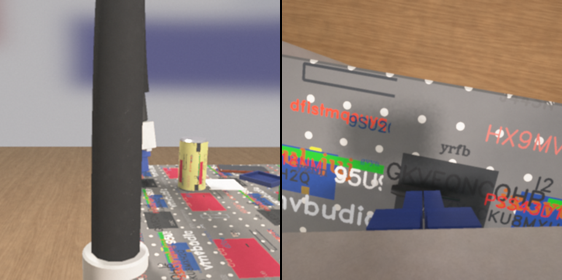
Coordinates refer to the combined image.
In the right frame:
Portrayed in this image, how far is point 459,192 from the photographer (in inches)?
6.58

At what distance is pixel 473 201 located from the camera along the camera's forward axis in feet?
0.55

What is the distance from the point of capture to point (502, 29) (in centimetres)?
81.8

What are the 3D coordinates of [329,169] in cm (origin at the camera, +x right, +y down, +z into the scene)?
(-7.8, 2.5, 17.2)

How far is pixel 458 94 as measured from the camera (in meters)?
0.15

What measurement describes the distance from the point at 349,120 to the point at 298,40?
96.3 cm

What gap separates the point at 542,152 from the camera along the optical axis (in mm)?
155

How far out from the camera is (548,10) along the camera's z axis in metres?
0.79

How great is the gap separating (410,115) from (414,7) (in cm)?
84.2

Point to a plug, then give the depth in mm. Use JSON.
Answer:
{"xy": [404, 188], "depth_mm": 161}

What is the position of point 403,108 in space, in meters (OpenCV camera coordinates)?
(-0.015, -0.024, 0.157)

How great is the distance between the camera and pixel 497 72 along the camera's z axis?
85.0 cm

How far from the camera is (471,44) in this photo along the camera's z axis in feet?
2.75
